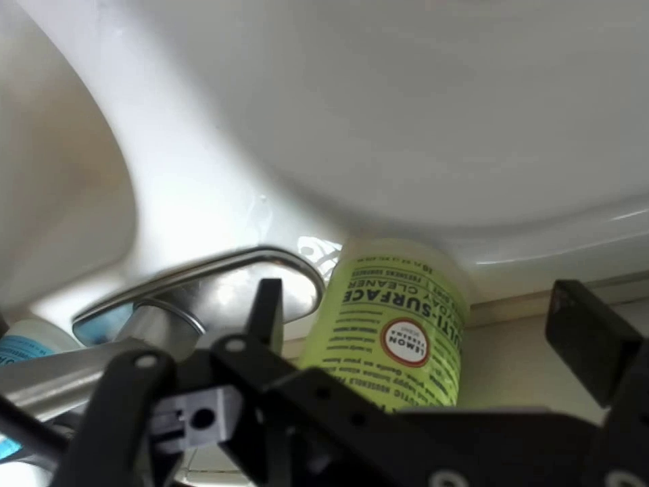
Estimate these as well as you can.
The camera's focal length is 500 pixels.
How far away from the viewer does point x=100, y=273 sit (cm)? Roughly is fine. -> I'd say 34cm.
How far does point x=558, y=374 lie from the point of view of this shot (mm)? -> 208mm, roughly.
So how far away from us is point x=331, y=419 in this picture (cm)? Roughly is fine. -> Roughly 8cm.
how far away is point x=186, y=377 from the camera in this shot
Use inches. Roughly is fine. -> The camera is 4in from point x=186, y=377.
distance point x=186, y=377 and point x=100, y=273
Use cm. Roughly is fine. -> ~26cm
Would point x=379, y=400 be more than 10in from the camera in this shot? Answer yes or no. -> No
